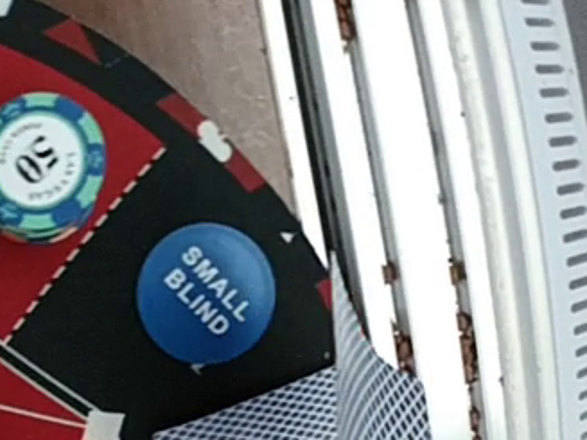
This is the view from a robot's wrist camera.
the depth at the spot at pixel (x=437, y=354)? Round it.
Roughly 24 cm.
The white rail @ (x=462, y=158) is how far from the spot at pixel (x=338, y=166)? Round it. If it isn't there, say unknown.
Roughly 5 cm.
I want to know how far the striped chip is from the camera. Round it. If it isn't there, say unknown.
Roughly 16 cm.
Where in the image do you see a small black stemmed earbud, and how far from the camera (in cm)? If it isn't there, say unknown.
unknown
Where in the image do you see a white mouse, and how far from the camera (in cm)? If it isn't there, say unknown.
unknown
